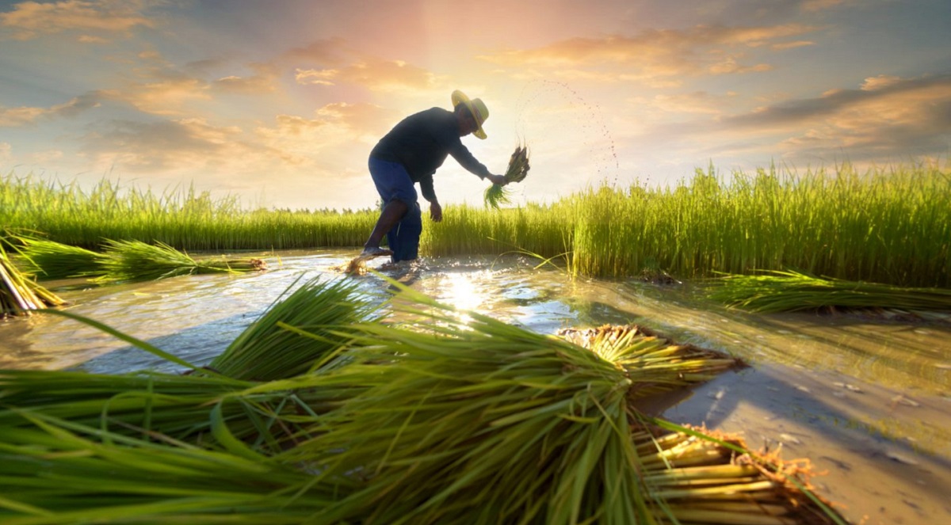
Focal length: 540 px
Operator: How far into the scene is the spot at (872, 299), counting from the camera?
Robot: About 2294 mm.
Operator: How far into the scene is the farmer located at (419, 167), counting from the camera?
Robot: About 4231 mm.
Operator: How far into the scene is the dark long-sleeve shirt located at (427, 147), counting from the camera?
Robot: About 4180 mm.
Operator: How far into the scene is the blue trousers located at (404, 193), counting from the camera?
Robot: About 4020 mm.
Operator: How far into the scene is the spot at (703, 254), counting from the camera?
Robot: About 3192 mm.
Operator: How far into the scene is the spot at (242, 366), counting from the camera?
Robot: About 1460 mm.
